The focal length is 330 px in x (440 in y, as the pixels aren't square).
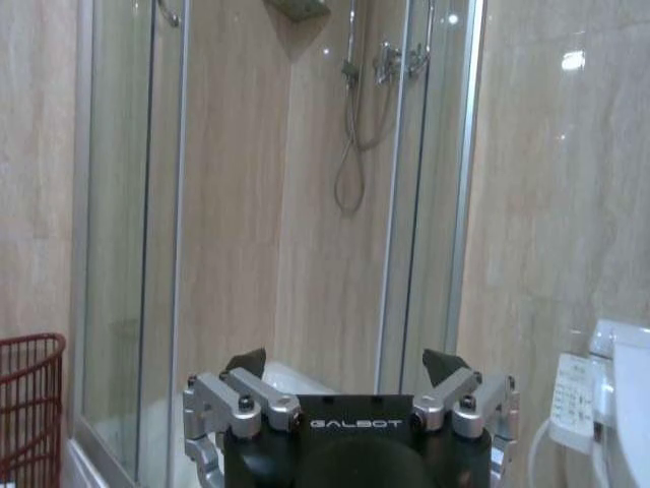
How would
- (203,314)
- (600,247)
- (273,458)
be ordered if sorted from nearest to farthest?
(273,458), (600,247), (203,314)

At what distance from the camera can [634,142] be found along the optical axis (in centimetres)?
88.3

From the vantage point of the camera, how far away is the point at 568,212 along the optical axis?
37.90 inches

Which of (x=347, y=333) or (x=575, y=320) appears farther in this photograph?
(x=347, y=333)

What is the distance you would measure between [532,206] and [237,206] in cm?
110.4

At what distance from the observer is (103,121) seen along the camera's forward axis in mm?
969

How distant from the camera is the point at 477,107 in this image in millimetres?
1104

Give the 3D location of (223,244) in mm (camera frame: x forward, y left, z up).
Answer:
(1393, 443, 10)

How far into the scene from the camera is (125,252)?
2.687 feet

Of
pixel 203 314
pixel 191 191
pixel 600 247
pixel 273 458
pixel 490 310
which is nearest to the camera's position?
pixel 273 458

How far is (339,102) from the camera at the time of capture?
4.709ft

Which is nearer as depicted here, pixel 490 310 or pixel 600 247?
pixel 600 247

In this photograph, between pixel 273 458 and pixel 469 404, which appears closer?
pixel 273 458

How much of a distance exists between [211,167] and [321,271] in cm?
56.0

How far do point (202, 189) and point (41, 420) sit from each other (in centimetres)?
71.8

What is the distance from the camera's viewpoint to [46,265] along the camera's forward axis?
3.021 ft

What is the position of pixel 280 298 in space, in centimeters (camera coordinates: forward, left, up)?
(160.6, 23.5, -18.4)

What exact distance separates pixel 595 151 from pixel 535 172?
5.73 inches

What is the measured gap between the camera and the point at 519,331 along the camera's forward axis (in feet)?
3.39

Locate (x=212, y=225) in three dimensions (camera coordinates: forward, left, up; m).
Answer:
(1.346, 0.474, 0.069)

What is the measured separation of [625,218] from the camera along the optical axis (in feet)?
2.92

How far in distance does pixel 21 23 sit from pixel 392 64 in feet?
3.64

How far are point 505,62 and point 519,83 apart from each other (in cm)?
7.2
